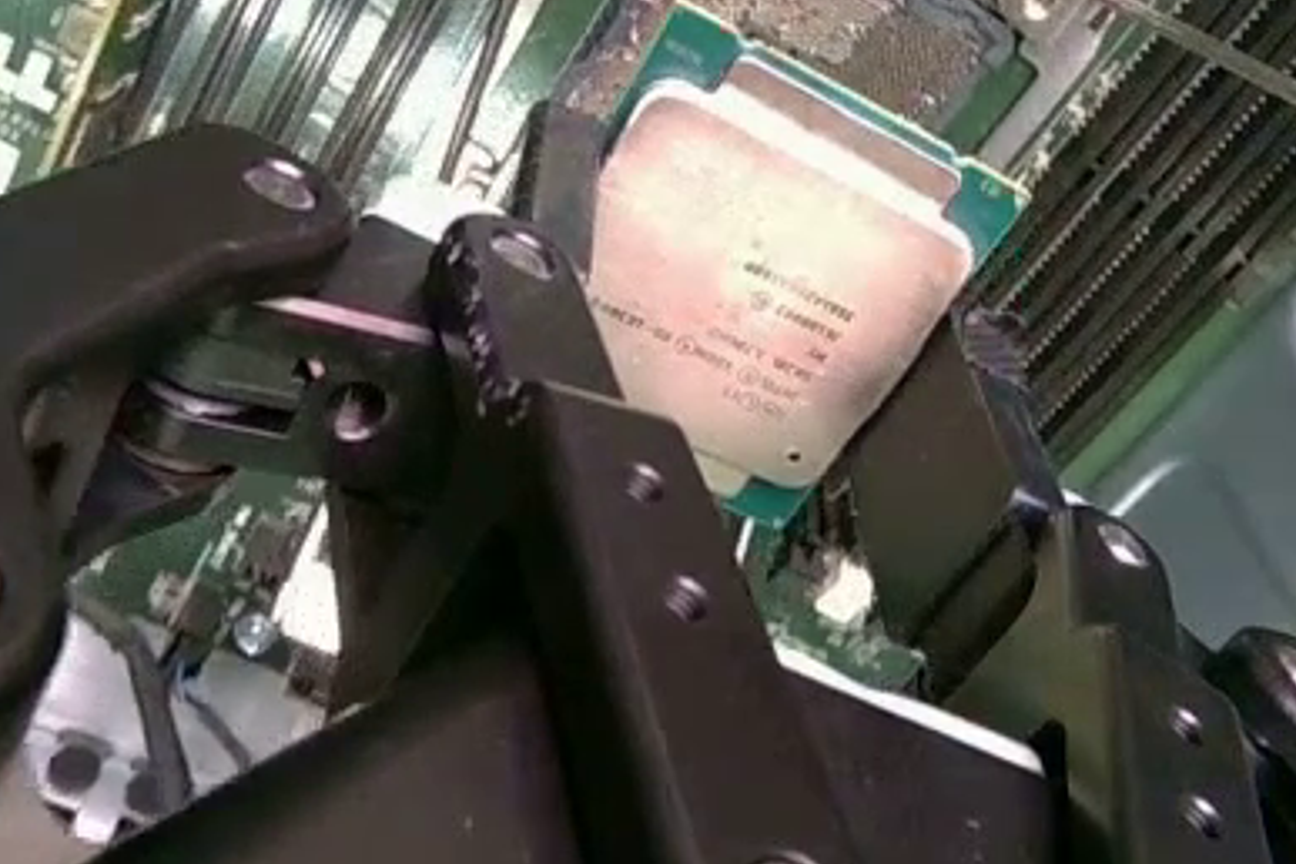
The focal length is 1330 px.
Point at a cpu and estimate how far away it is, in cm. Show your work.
Position in the image: (768, 269)
Edge pixels: (597, 184), (907, 363)
Apparent span = √((907 − 597)² + (363 − 184)²) = 358 px
Real span ≈ 4.1 cm
Distance from the camera = focal length × real span / apparent span = 1330 × 4.1 / 358 = 15.2 cm
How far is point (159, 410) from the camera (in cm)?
9.8
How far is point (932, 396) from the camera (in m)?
0.15
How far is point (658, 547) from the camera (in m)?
0.08
